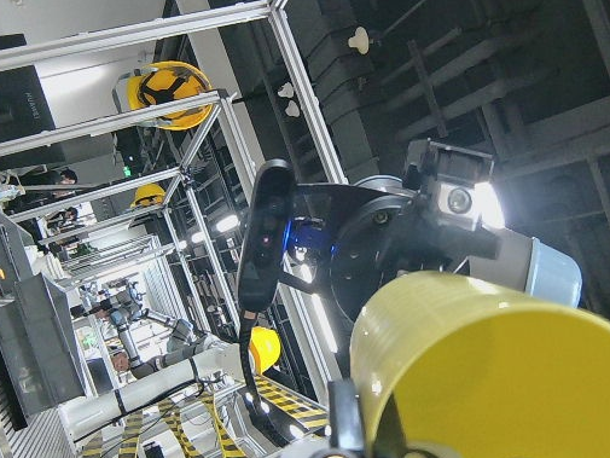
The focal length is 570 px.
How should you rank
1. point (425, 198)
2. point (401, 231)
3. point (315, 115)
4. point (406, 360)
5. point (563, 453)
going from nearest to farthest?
point (406, 360) → point (563, 453) → point (425, 198) → point (401, 231) → point (315, 115)

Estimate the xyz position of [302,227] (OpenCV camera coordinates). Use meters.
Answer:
(-0.001, -0.001, 0.320)

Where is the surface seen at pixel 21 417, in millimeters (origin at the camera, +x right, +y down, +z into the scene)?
(-787, 522, 1604)

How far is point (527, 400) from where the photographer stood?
18.7cm

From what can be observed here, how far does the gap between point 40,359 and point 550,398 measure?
5.510 ft

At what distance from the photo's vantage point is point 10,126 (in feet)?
6.646

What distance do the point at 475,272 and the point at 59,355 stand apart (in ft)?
4.862

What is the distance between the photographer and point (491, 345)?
18.9 centimetres

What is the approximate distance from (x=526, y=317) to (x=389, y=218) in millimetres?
108

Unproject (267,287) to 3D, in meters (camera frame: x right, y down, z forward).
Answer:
(-0.022, 0.034, 0.335)

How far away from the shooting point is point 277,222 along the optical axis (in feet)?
1.052

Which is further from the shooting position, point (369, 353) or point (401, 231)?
point (401, 231)

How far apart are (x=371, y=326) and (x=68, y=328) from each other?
5.717 ft

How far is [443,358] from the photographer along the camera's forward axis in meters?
0.202

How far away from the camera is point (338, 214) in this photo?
0.302m

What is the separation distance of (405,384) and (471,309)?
0.232 feet

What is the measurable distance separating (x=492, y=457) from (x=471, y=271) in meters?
0.250

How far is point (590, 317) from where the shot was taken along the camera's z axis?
0.518 feet

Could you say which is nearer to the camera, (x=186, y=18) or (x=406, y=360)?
(x=406, y=360)

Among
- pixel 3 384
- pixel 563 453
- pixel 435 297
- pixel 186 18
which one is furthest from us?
pixel 3 384

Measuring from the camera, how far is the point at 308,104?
55.57 inches

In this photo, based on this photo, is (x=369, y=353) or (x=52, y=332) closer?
(x=369, y=353)

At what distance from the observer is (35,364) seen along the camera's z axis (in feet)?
5.303
